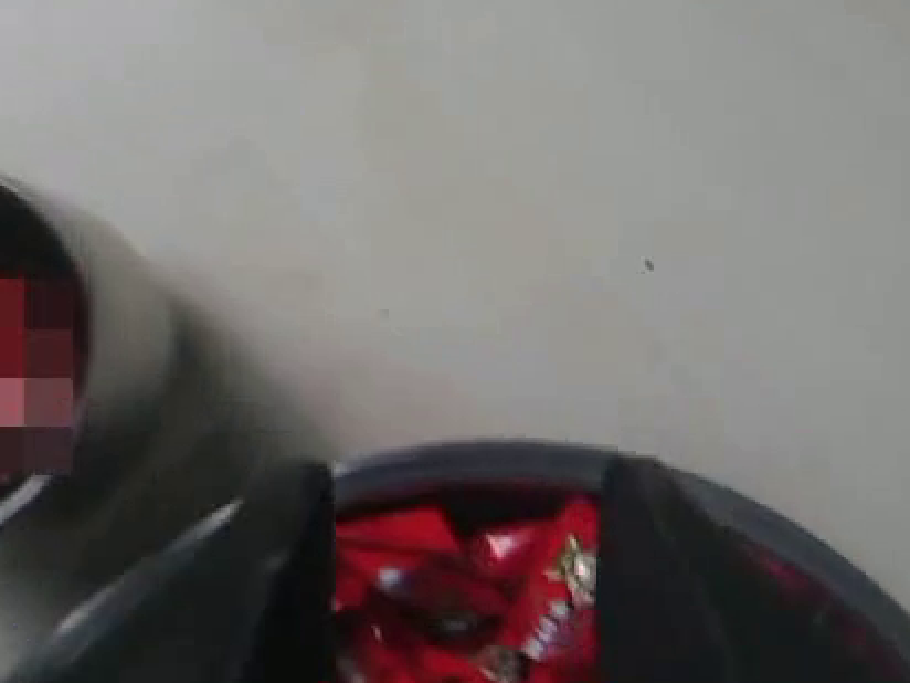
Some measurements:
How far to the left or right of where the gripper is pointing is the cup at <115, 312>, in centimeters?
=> Left 6.1 cm
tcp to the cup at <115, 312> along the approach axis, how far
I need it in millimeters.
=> 73 mm
